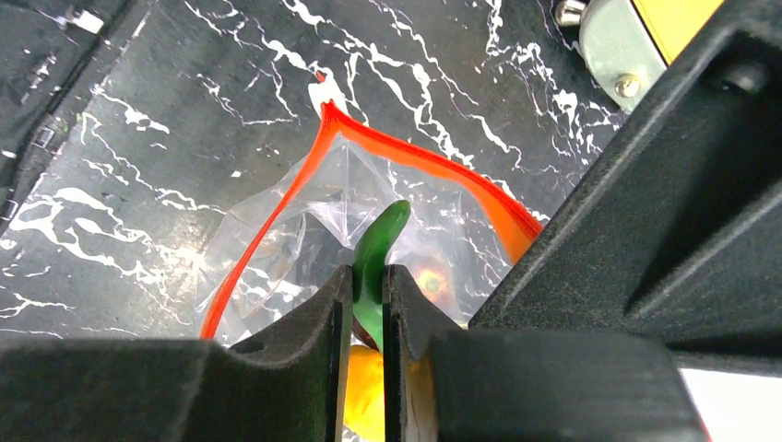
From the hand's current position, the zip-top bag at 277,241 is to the left.
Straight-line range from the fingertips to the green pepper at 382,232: 0.02 metres.
